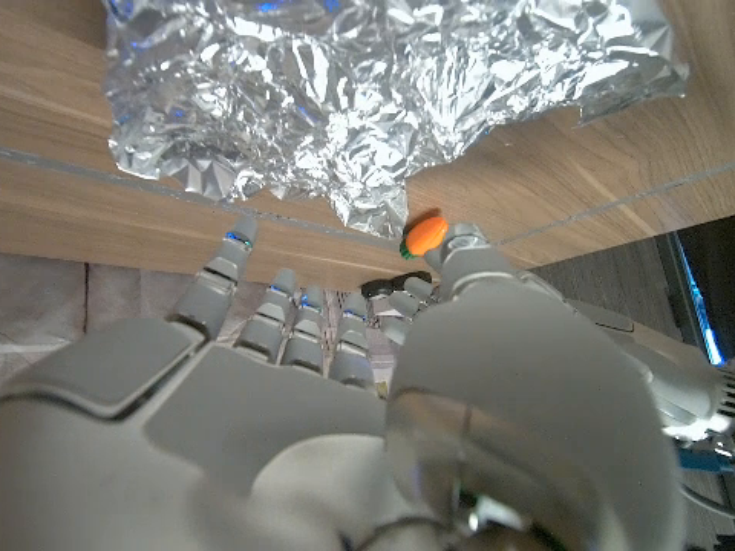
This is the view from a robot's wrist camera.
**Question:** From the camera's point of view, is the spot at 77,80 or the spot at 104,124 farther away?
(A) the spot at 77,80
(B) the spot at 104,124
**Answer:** B

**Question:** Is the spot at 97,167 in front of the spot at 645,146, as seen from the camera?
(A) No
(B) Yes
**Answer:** B

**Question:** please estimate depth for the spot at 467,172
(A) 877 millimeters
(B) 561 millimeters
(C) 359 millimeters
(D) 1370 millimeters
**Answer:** C

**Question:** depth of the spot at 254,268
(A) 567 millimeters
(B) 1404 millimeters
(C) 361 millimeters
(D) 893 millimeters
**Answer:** A

